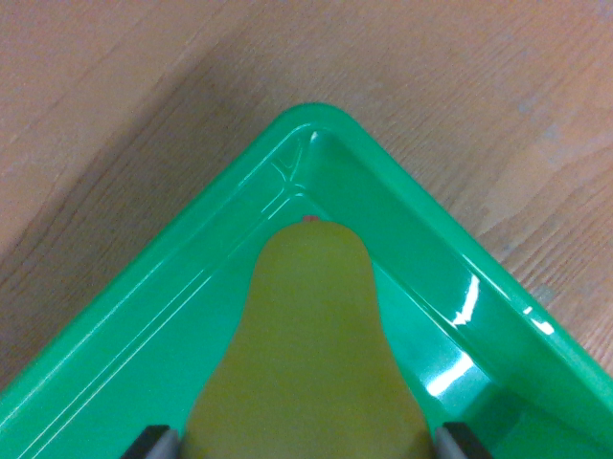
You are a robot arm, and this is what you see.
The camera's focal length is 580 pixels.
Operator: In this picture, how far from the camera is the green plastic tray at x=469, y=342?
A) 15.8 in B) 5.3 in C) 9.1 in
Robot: A) 15.8 in
